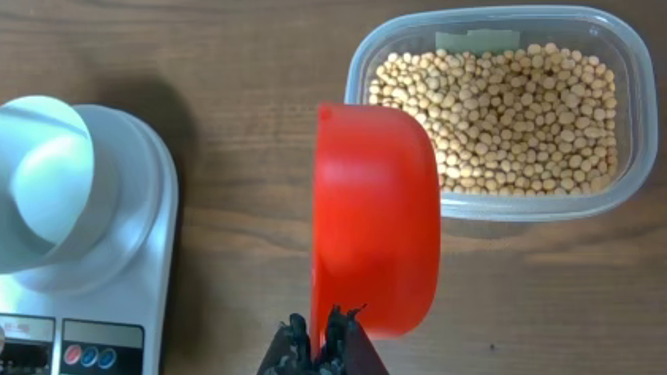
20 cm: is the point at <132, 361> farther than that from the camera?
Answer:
Yes
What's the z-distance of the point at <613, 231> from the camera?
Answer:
That's 32 cm.
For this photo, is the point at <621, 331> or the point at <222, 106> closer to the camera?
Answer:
Going with the point at <621, 331>.
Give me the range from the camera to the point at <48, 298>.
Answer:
About 36 cm from the camera.
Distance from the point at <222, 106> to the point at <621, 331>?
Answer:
About 31 cm apart.
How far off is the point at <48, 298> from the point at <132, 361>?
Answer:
About 8 cm apart.
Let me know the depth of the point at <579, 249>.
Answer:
The camera is 32 cm from the point at <579, 249>.
